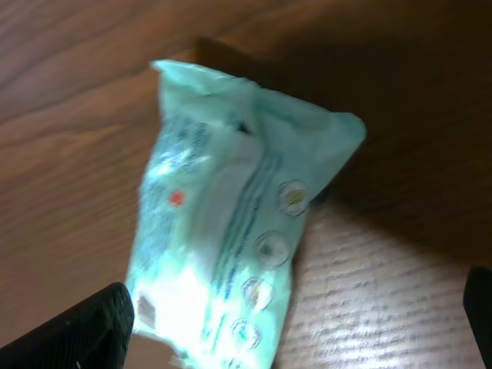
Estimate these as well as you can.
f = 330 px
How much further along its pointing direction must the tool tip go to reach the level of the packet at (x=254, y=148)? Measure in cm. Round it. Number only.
4
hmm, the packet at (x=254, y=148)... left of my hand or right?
left
